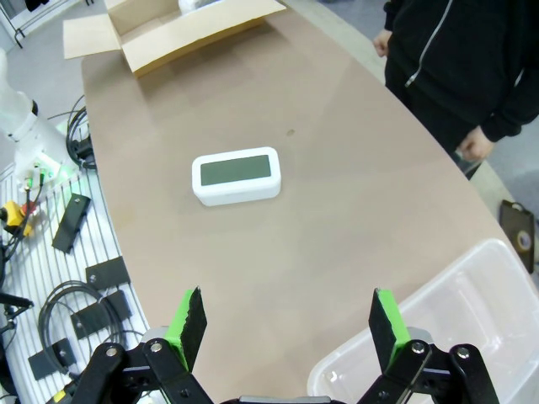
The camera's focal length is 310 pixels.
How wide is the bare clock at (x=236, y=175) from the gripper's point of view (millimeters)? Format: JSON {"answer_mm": 71}
